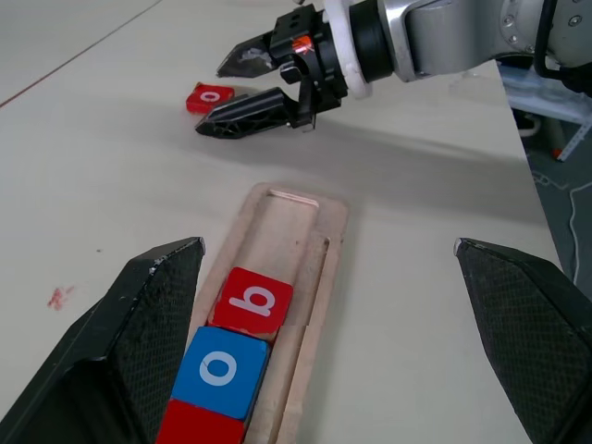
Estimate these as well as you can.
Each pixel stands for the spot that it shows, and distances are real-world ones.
### What is the direct line distance between the spot at [490, 98] and the spot at [559, 330]? A rough figure will do.
13 in.

### The spot at [228, 184] — depth? A rough figure will do.
9 in.

### Is it the spot at [80, 303] or the spot at [243, 245] that's farther from the camera?
The spot at [243, 245].

### Check: the spot at [159, 382] nearer than 7 in to camera? Yes or no?
Yes.

### Guess how far the spot at [225, 128] is from the lens. A rough figure will do.
10 in.

### Please tell me the depth of the spot at [490, 98] as seen from the camera. A rough figure will do.
13 in.

### How far is it from the spot at [228, 184] over to the spot at [159, 382]? A rough figure will do.
6 in.

